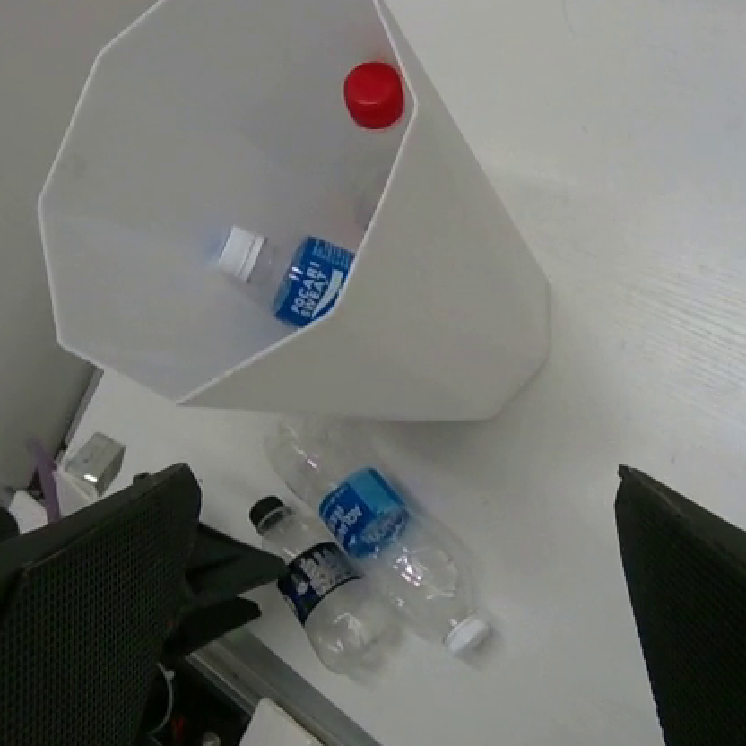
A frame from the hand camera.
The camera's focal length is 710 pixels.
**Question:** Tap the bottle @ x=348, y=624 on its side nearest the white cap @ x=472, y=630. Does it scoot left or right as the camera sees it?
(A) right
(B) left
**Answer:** (B) left

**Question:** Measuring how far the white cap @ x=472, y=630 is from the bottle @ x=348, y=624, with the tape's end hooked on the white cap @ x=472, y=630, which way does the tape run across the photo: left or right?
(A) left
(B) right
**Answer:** (A) left

